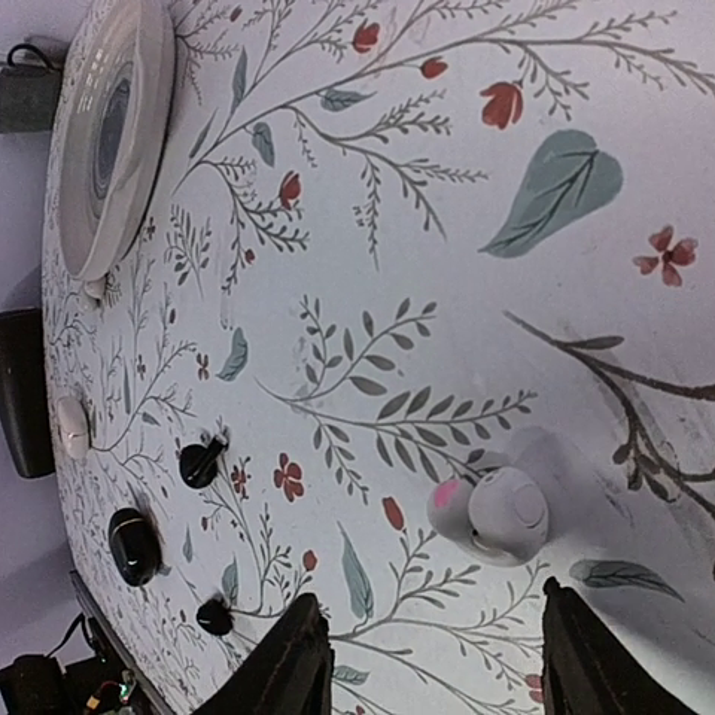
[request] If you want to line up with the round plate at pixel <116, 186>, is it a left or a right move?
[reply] left
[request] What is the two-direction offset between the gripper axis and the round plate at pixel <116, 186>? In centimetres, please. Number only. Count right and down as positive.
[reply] -14.6, -7.4
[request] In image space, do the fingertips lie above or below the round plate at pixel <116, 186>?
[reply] below
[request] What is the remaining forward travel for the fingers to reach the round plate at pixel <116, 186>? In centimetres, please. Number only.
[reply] 15.1
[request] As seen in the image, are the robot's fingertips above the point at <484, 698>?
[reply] yes
